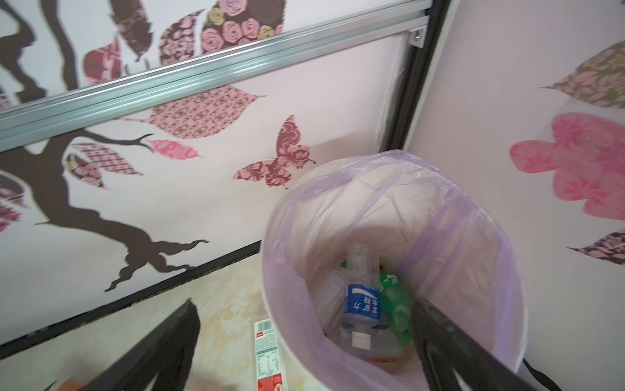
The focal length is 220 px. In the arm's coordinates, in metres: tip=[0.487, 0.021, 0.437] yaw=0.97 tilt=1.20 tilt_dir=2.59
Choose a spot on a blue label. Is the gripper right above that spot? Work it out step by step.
Blue label: pixel (363, 295)
Where the gripper would land: (319, 355)
Offset right in the image: about 0.073 m
Offset up in the image: about 0.096 m
Image right, in the arm's axes = (cos(yaw), sin(yaw)) = (cos(0.97), sin(0.97)) = (0.565, 0.825)
Image up, in the arm's axes = (-sin(yaw), cos(yaw)) = (-0.825, 0.565)
Move = offset right * image right + offset up * image up = 0.073 * (0.565, 0.825) + 0.096 * (-0.825, 0.565) = (-0.038, 0.114) m
New position = tip + move = (0.487, 0.021) + (-0.038, 0.114) = (0.449, 0.135) m
Distance to move = sqrt((-0.038)^2 + 0.114^2) = 0.120 m
Lined up (within 0.02 m)? 0.120 >= 0.02, so no
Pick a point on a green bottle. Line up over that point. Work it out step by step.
Green bottle: pixel (395, 299)
Where the gripper would land: (319, 355)
Offset right in the image: about 0.131 m
Offset up in the image: about 0.092 m
Image right, in the arm's axes = (cos(yaw), sin(yaw)) = (cos(0.97), sin(0.97)) = (0.565, 0.825)
Image up, in the arm's axes = (-sin(yaw), cos(yaw)) = (-0.825, 0.565)
Move = offset right * image right + offset up * image up = 0.131 * (0.565, 0.825) + 0.092 * (-0.825, 0.565) = (-0.002, 0.160) m
New position = tip + move = (0.487, 0.021) + (-0.002, 0.160) = (0.485, 0.181) m
Distance to move = sqrt((-0.002)^2 + 0.160^2) = 0.160 m
Already lined up (within 0.02 m)? 0.160 >= 0.02, so no
